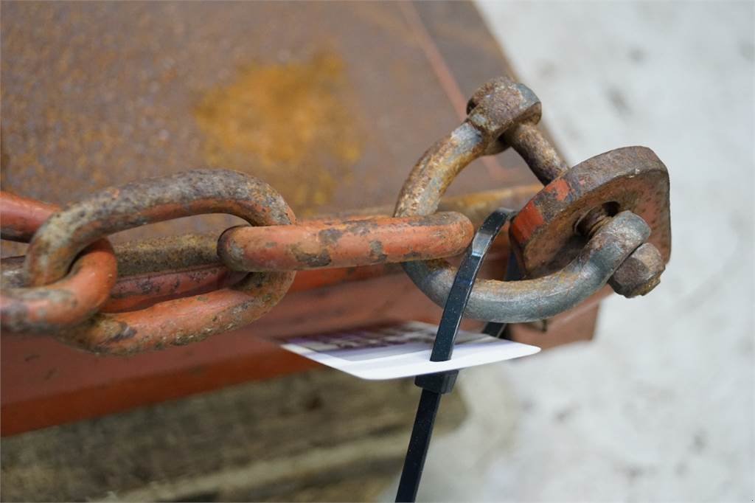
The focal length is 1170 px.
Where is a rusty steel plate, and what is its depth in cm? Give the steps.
Pixel: (585, 196)
Edge pixels: (513, 245), (667, 172)
Apparent span = √((667 - 513)² + (245 - 172)²) = 170 px
True span ≈ 5.5 cm
Depth = focal length × true span / apparent span = 1170 × 5.5 / 170 = 37.9 cm
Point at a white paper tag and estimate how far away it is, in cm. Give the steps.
Pixel: (400, 351)
Edge pixels: (282, 347), (538, 349)
Apparent span = √((538 - 282)² + (349 - 347)²) = 256 px
True span ≈ 8.5 cm
Depth = focal length × true span / apparent span = 1170 × 8.5 / 256 = 38.8 cm
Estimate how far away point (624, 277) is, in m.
0.37
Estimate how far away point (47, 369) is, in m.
0.43
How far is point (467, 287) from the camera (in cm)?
36.0
